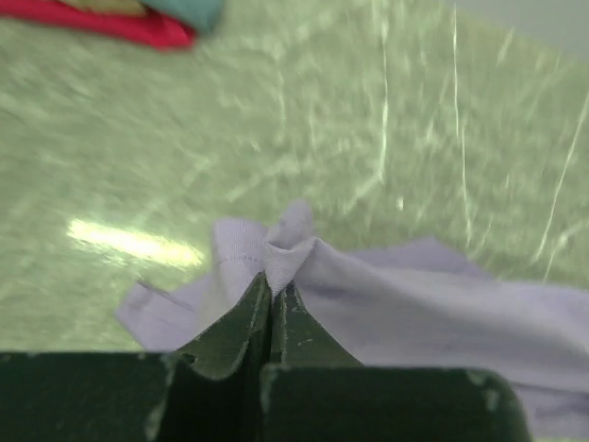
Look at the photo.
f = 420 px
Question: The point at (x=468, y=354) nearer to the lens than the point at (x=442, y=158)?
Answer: yes

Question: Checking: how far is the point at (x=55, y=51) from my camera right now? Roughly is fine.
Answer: 42cm, roughly.

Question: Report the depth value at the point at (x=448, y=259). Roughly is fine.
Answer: I'd estimate 48cm.

